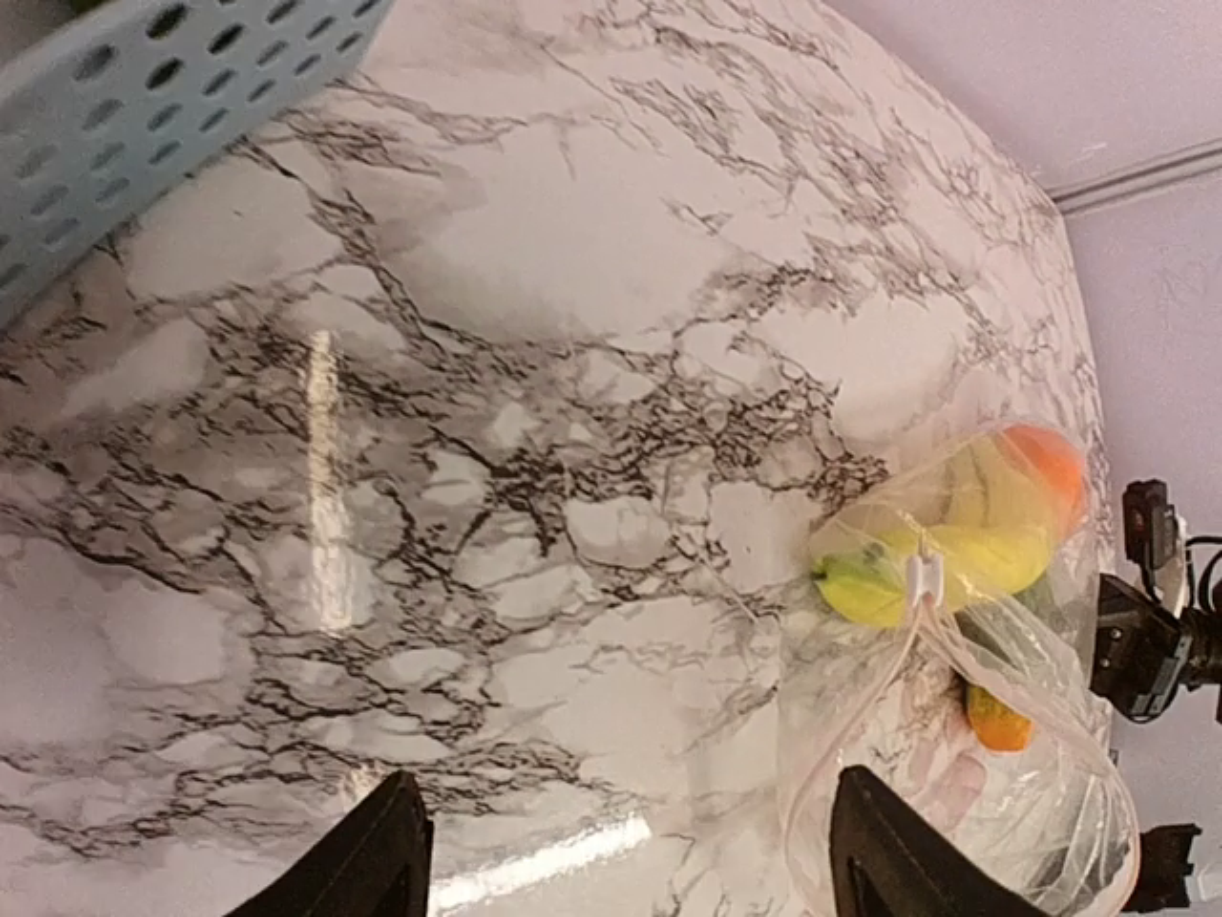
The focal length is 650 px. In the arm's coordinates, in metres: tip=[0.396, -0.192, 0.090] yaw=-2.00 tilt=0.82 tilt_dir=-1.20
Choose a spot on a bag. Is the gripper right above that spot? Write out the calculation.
Bag: pixel (923, 610)
Where the gripper would land: (439, 704)
Gap right in the image ≈ 0.160 m
Gap up in the image ≈ 0.015 m
Image right, in the arm's axes = (cos(yaw), sin(yaw)) = (cos(-2.00), sin(-2.00)) = (-0.416, -0.909)
Image up, in the arm's axes = (-sin(yaw), cos(yaw)) = (0.909, -0.416)
Move = gap right * image right + gap up * image up = 0.160 * (-0.416, -0.909) + 0.015 * (0.909, -0.416) = (-0.053, -0.152) m
New position = tip + move = (0.396, -0.192) + (-0.053, -0.152) = (0.343, -0.344) m
Length of the move = sqrt((-0.053)^2 + (-0.152)^2) = 0.161 m
Lined up (within 0.02 m)? 0.161 >= 0.02, so no
